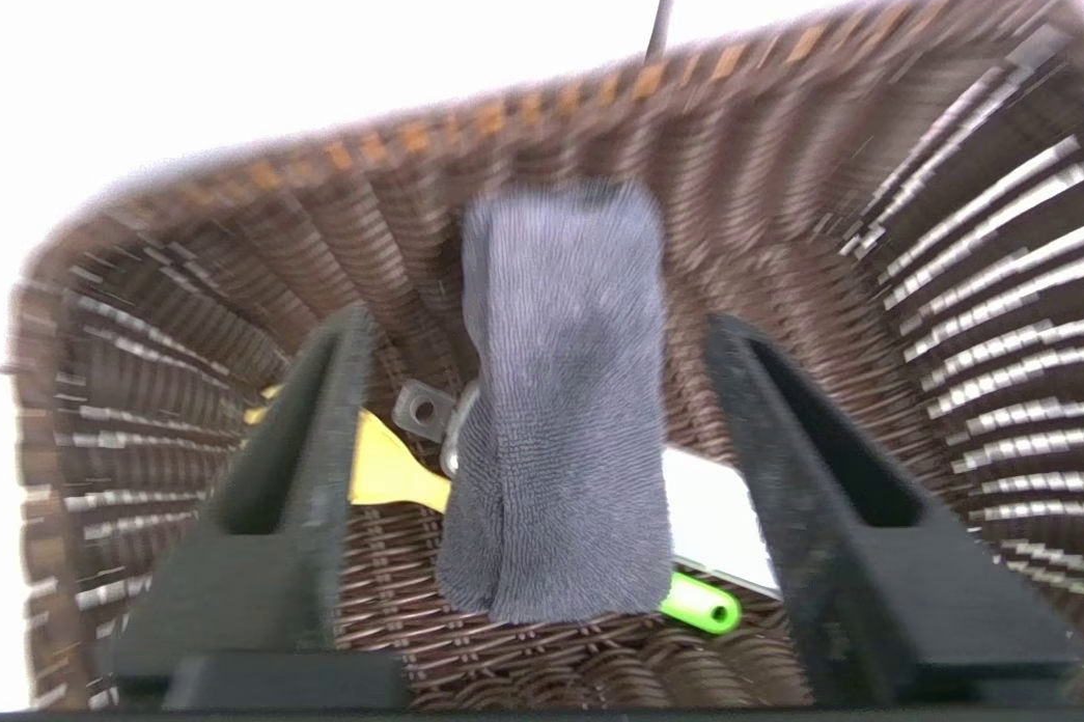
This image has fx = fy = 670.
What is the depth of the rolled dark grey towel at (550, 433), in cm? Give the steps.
Real size ≈ 13.4 cm
Edges: (544, 190), (556, 623)
Size in the image = √((556 - 544)² + (623 - 190)²) = 433 px
Distance from the camera = focal length × real size / size in the image = 670 × 13.4 / 433 = 20.7 cm
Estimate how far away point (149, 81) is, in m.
0.16
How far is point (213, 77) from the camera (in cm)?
16.6
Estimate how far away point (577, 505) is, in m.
0.21
